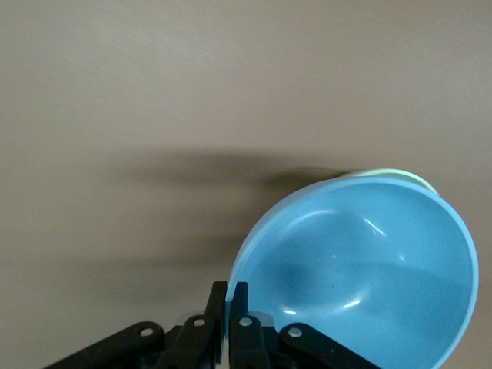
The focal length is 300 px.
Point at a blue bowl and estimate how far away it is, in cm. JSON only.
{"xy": [366, 259], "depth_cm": 19.9}
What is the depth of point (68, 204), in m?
0.266
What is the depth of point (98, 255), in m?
0.283
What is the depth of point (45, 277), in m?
0.281
